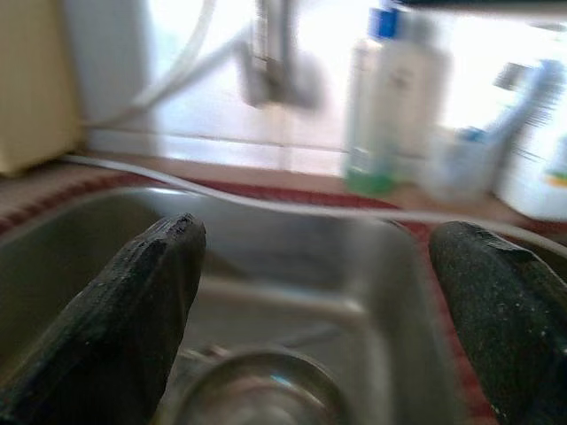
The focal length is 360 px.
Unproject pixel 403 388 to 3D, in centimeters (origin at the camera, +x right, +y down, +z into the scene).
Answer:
(11.0, 16.4, 31.6)

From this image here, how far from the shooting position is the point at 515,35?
0.39 m

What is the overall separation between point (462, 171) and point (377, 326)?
19.9 cm

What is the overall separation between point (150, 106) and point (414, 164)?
0.38 m

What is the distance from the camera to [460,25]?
399 millimetres

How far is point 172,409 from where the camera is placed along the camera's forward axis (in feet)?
1.04

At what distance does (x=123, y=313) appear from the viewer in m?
0.06

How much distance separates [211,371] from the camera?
1.158ft

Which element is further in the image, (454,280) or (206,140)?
(206,140)

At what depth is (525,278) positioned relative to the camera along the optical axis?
0.07 meters

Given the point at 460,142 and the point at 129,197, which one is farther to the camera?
the point at 129,197

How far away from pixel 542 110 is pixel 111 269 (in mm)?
433

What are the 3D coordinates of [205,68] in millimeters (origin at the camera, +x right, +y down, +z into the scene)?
(-101, -182, 470)

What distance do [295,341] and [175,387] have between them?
5.60 inches

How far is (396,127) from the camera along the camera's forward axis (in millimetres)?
405

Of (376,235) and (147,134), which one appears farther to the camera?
(147,134)

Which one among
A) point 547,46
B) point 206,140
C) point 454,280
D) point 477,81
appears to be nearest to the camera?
point 454,280

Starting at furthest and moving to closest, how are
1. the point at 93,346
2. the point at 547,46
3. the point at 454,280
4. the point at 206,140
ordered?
the point at 206,140, the point at 547,46, the point at 454,280, the point at 93,346

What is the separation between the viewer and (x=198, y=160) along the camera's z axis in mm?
528

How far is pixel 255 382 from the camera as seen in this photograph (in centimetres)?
37.1

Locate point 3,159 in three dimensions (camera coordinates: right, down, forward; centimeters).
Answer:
(-31.2, -5.2, 39.9)

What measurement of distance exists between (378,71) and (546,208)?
0.23 m

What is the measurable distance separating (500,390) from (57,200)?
0.45 metres
